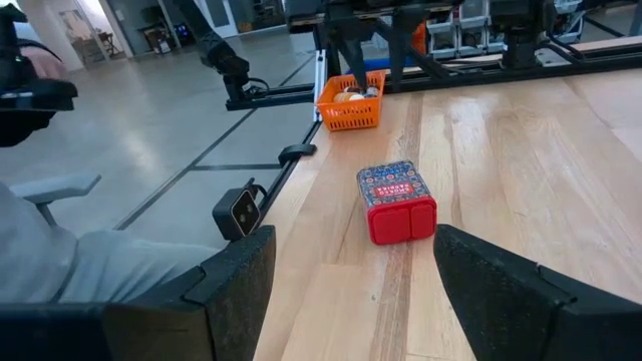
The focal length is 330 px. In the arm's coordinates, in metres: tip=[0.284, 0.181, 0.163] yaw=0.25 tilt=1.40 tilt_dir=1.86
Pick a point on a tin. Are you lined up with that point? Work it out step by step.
Tin: pixel (397, 202)
Going straight down, the gripper lands: below the image
Gap right in the image ≈ 0.035 m
Gap up in the image ≈ 0.173 m
Image right, in the arm's axes = (cos(yaw), sin(yaw)) = (cos(0.25), sin(0.25)) = (0.969, 0.247)
Image up, in the arm's axes = (-sin(yaw), cos(yaw)) = (-0.247, 0.969)
Move = gap right · image right + gap up · image up = 0.035 · (0.969, 0.247) + 0.173 · (-0.247, 0.969) = (-0.009, 0.176) m
Target = tip + move = (0.284, 0.181) + (-0.009, 0.176) = (0.275, 0.357) m
Distance to move = √((-0.009)² + 0.176²) = 0.176 m
Lined up (within 0.02 m)? 0.176 ≥ 0.02, so no
